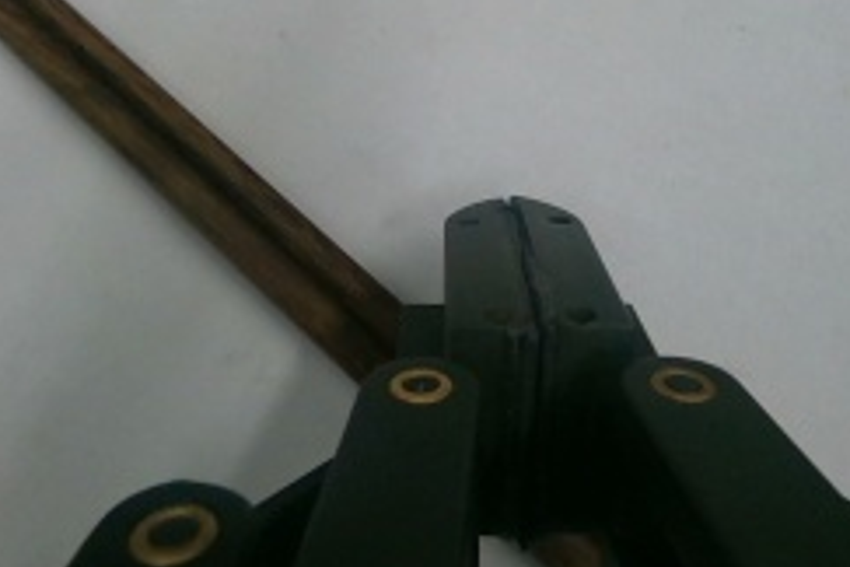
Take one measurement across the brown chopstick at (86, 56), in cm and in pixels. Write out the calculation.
Physical span ~ 1.1 cm
Edge pixels: (56, 89), (104, 38)
Span in the image = sqrt((104 - 56)**2 + (89 - 38)**2) = 70 px
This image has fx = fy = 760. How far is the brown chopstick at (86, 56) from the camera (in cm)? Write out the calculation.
Depth = focal length * physical span / span in the image = 760 * 1.1 / 70 = 11.9 cm
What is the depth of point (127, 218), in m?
0.119
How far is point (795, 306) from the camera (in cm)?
12.8
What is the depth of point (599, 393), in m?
0.072
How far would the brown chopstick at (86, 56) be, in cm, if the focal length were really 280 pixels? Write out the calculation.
Depth = focal length * physical span / span in the image = 280 * 1.1 / 70 = 4.4 cm
